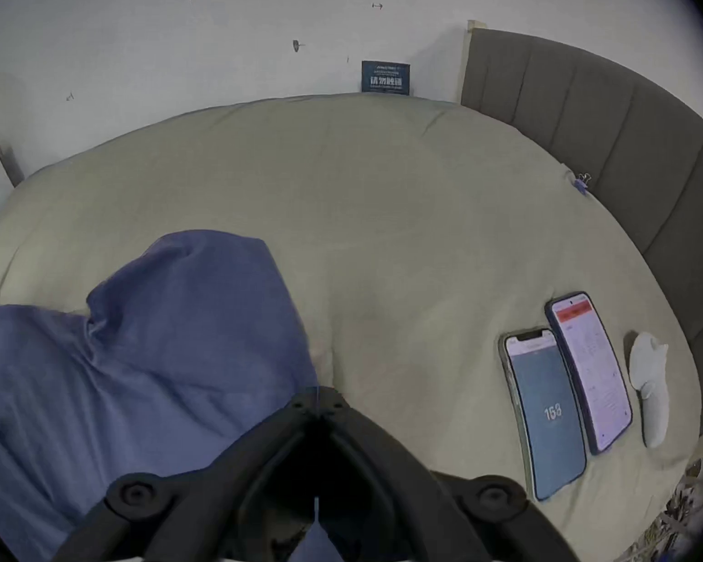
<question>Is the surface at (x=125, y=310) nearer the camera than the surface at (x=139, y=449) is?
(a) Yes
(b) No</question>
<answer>b</answer>
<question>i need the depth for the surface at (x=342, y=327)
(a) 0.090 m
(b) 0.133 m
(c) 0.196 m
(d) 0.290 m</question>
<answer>c</answer>
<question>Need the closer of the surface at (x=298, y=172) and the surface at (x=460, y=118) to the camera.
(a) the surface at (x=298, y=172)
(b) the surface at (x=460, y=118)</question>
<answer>a</answer>
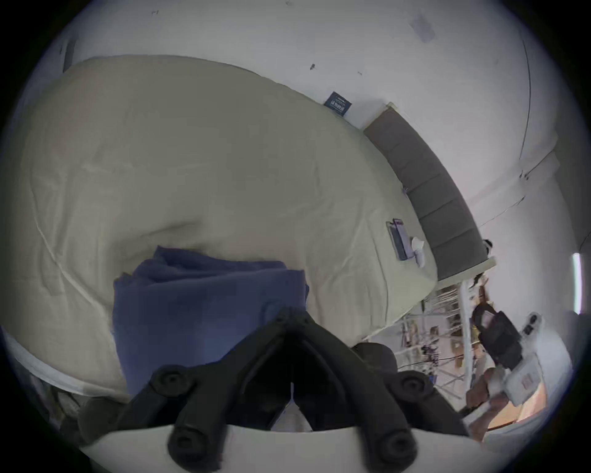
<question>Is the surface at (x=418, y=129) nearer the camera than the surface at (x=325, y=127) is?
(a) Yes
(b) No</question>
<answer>b</answer>
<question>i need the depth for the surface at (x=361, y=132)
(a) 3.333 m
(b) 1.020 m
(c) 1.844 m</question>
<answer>b</answer>
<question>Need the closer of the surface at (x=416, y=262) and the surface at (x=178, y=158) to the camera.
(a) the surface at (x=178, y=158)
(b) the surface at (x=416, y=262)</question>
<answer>a</answer>
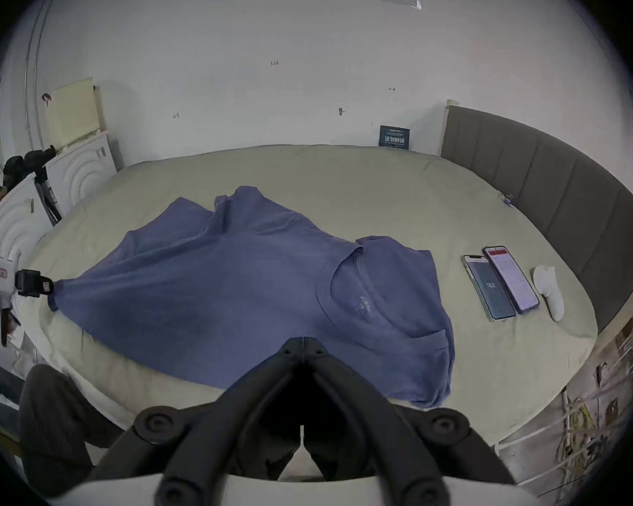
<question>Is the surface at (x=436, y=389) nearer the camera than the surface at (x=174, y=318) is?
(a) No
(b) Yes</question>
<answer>b</answer>
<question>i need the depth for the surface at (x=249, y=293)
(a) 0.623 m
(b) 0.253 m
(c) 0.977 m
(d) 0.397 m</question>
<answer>b</answer>
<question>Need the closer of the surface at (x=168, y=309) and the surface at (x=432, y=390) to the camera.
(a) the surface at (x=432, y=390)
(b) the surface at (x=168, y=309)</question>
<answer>a</answer>
